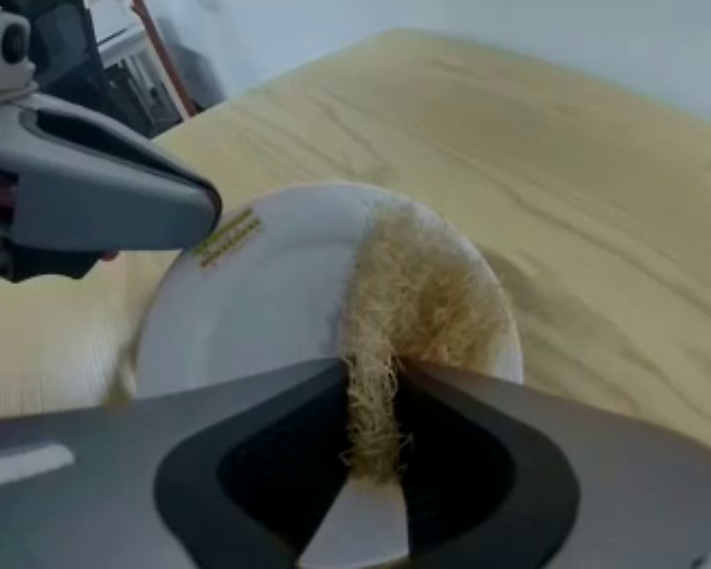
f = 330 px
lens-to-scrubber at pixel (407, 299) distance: 114 millimetres
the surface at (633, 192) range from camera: 174 millimetres
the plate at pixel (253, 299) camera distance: 160 millimetres
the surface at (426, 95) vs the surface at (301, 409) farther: the surface at (426, 95)
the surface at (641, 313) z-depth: 140 millimetres
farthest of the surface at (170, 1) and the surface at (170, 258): the surface at (170, 1)
